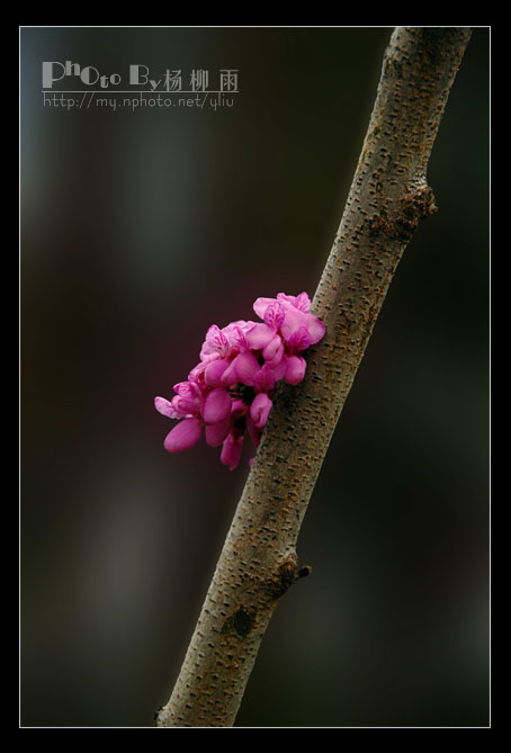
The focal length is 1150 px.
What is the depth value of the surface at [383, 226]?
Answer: 256 millimeters
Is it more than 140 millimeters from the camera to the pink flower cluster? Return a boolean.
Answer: true
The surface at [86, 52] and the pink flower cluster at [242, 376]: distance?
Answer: 133 millimeters
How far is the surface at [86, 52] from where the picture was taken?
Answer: 338 millimeters
